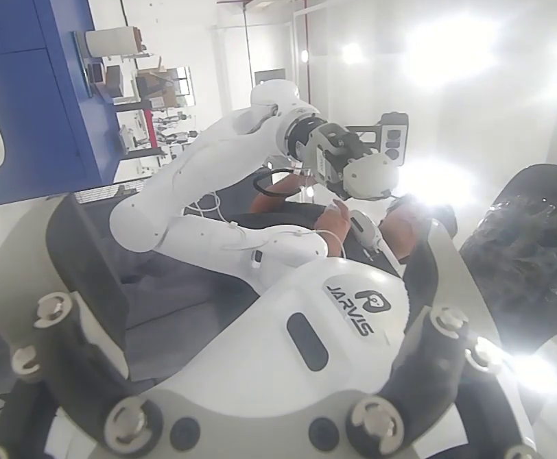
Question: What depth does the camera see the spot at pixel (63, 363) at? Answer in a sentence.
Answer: The photo places the spot at pixel (63, 363) at a depth of 0.2 feet.

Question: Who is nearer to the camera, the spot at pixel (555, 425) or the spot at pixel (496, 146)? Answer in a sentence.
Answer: From the camera's viewpoint, the closer of the spot at pixel (555, 425) and the spot at pixel (496, 146) is the spot at pixel (555, 425).

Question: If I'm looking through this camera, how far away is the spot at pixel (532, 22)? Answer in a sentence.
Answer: The spot at pixel (532, 22) has a depth from the camera of 12.3 feet.

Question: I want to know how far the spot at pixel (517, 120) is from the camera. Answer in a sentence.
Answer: The distance from the camera to the spot at pixel (517, 120) is 13.6 feet.

